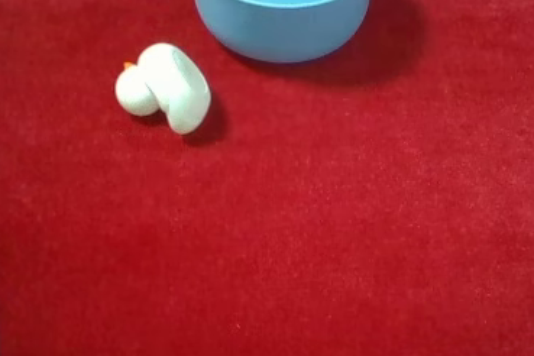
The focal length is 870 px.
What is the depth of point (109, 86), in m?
0.512
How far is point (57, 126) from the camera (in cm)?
48.8
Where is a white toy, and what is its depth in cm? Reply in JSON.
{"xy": [165, 83], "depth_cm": 47.0}
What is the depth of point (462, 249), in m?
0.448
